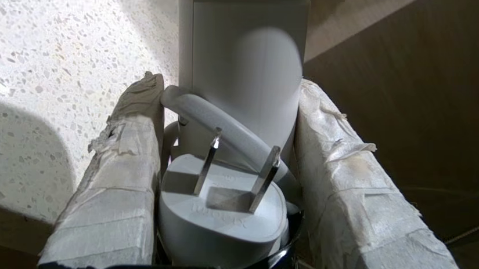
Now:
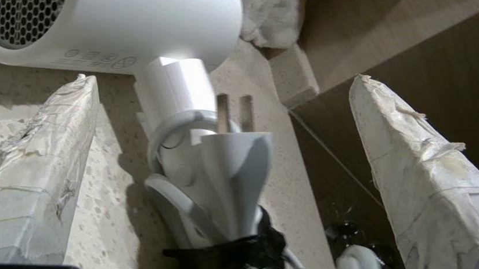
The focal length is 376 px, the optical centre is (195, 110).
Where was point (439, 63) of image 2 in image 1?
[378, 50]
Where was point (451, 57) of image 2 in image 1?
[388, 44]
